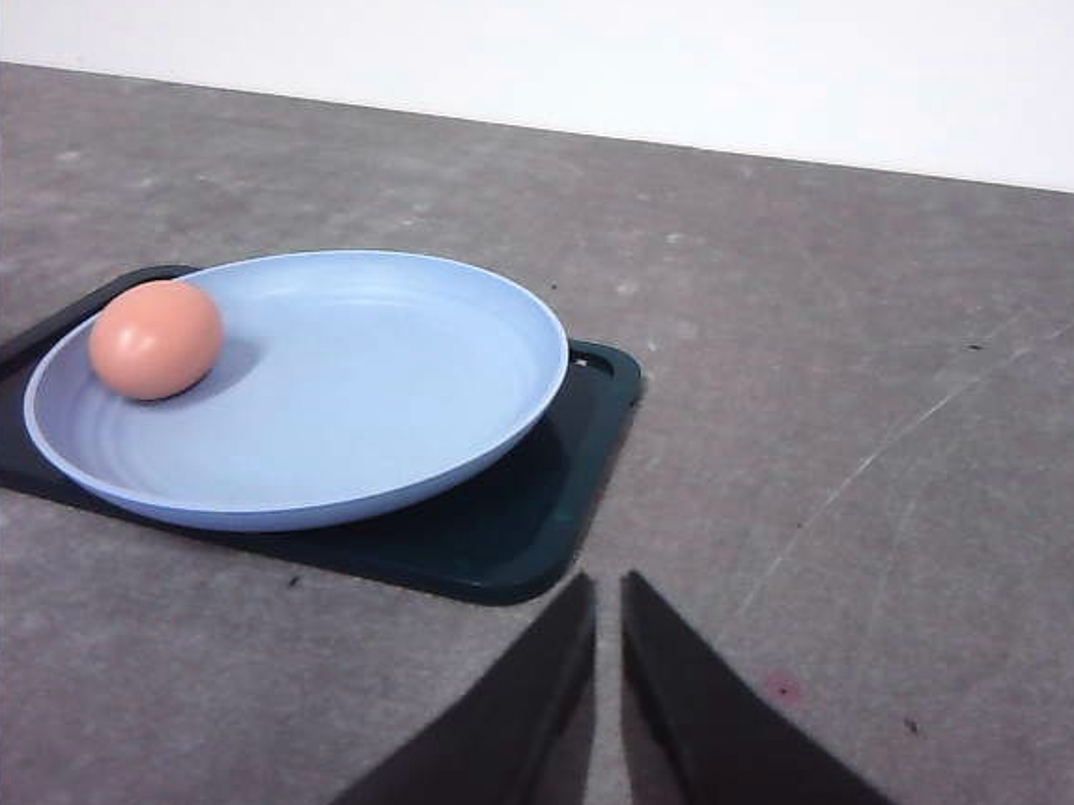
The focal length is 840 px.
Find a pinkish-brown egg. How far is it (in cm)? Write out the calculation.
Position in the image: (159, 335)
Edge pixels: (155, 282), (155, 398)
Apparent span = 398 − 282 = 116 px
True span ≈ 4.8 cm
Depth = focal length × true span ÷ apparent span = 840 × 4.8 ÷ 116 = 34.8 cm
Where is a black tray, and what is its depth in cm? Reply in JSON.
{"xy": [495, 540], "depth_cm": 29.1}
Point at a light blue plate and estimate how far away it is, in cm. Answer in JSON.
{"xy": [374, 378], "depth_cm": 36.5}
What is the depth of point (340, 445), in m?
0.326
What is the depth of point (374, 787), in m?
0.070
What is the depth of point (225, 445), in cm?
32.2
